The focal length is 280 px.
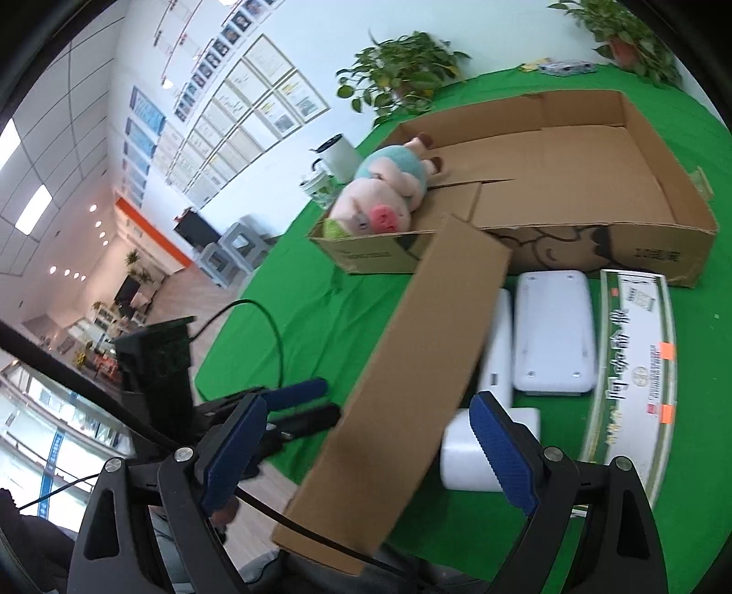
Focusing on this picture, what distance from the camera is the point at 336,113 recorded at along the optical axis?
1.394 metres

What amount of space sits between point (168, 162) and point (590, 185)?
4.289 meters

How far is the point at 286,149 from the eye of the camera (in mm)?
1848

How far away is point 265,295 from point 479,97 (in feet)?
2.422

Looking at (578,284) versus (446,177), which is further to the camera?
(446,177)

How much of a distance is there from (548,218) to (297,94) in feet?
6.093

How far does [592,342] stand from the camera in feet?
0.520

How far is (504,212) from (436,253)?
153 millimetres

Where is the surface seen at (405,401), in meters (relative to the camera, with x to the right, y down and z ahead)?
(0.022, 0.049, 0.165)

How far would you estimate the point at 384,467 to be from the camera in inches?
6.09

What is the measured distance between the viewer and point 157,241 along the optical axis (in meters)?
4.483

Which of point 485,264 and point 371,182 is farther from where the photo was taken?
point 371,182

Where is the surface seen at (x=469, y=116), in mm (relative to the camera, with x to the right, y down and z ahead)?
(168, -344, 360)

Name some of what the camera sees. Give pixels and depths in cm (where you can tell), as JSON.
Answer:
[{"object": "white roll", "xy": [467, 452], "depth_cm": 15.0}, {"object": "long green-and-white printed carton", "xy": [636, 365]}]

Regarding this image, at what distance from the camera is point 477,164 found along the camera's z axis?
1.145 feet

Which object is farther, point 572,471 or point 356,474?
point 356,474

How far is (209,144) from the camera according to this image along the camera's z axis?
2.080 m

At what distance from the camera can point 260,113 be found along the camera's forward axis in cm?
157.4
